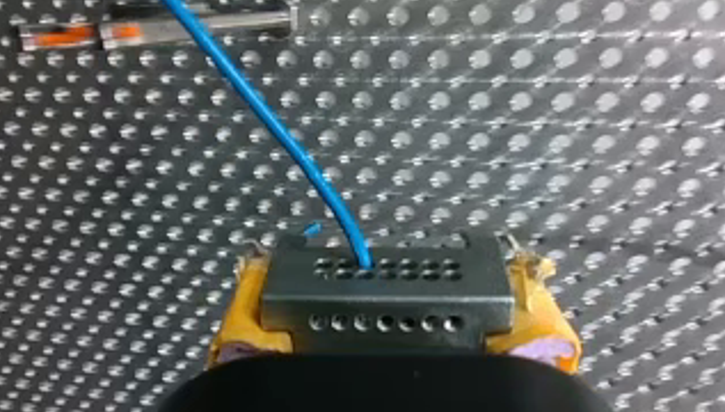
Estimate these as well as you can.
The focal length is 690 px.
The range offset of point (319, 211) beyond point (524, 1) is 6.2 centimetres.
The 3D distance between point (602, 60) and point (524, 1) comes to 4.6 centimetres.
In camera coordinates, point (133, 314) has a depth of 44.5 centimetres.
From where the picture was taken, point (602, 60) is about 32.3 centimetres away.
